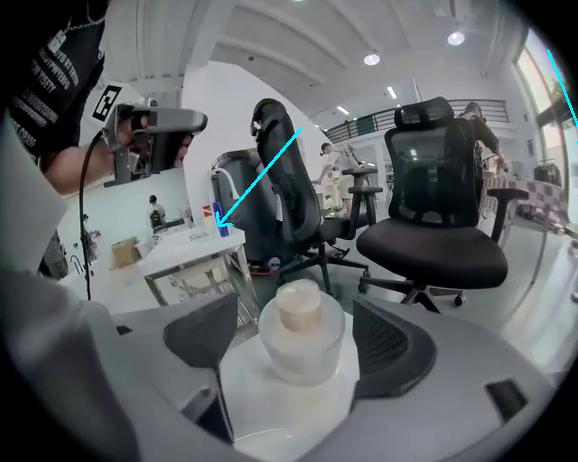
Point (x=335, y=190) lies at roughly 316.7 cm from the camera.
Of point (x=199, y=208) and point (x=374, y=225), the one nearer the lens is point (x=374, y=225).
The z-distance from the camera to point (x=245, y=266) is 67.8 cm.
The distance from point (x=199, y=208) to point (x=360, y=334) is 145.2 cm.
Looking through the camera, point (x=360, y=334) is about 7.0 cm away.
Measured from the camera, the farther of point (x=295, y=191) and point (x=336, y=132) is point (x=336, y=132).
